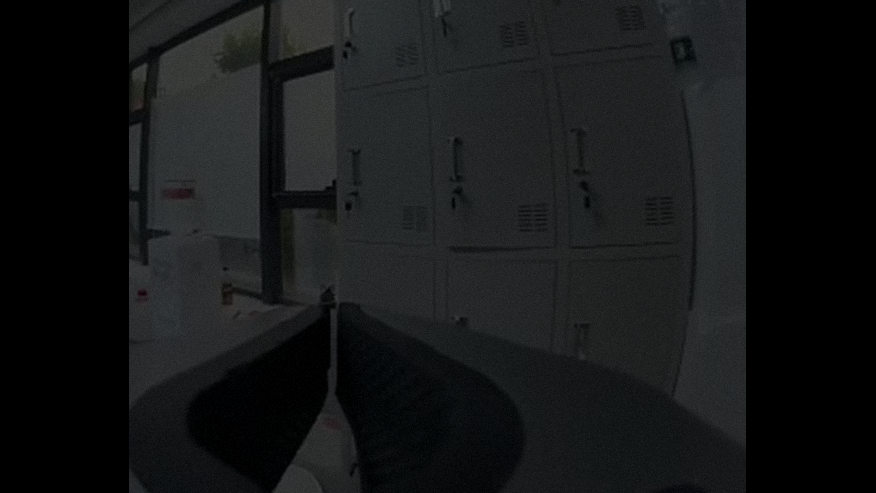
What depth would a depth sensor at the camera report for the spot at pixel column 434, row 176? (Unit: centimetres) 87cm from the camera.
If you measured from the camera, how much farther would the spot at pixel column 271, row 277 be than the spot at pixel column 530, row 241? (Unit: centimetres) My estimate is 115cm.
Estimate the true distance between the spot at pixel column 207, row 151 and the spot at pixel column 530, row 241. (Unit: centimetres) Around 247cm, point to point.
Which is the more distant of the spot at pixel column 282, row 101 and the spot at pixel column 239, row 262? The spot at pixel column 239, row 262 is further away.
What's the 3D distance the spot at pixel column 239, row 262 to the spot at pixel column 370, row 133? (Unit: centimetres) Best guess: 186cm.
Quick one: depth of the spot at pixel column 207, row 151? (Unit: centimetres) I'd say 207cm.
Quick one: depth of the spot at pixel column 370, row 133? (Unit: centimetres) Looks like 88cm.
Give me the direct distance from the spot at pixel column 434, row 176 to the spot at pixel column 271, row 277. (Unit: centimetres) Around 160cm, point to point.
